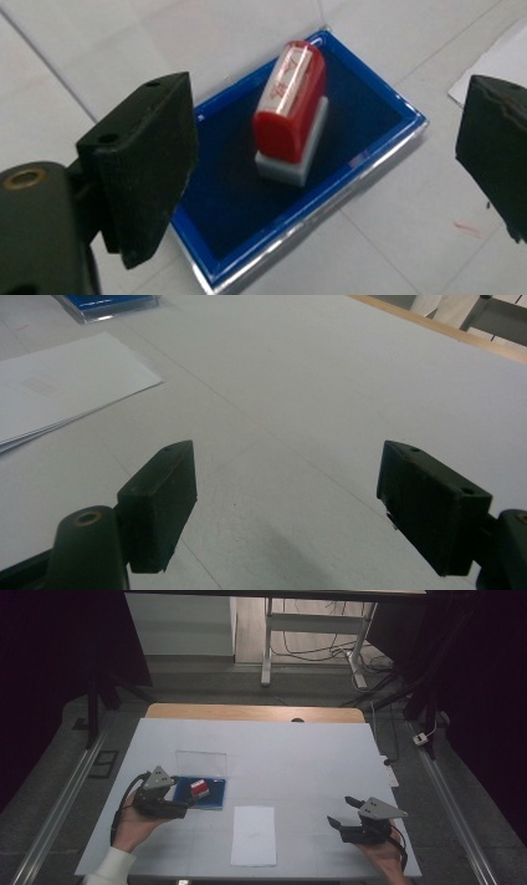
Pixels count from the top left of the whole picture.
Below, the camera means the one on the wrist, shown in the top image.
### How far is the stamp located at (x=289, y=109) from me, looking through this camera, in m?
0.15m

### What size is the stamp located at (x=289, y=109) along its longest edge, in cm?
6cm

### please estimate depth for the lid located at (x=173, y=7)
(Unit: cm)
21cm

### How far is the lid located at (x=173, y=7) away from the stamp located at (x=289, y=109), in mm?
107mm

